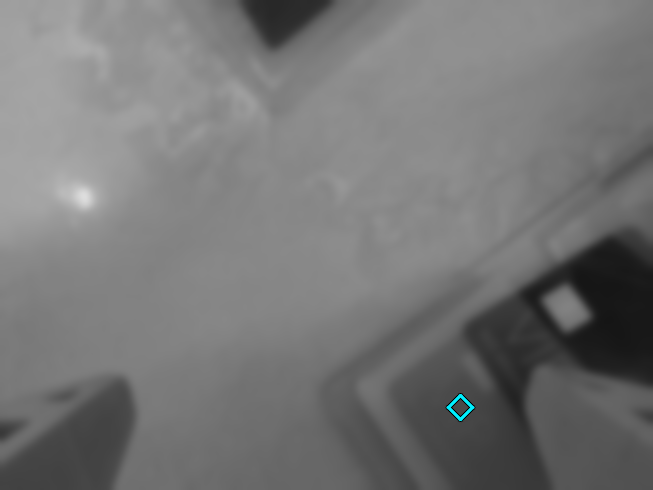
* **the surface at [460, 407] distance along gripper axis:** 0.3 in
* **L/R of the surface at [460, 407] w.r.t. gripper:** Right
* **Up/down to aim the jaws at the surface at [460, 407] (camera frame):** Down
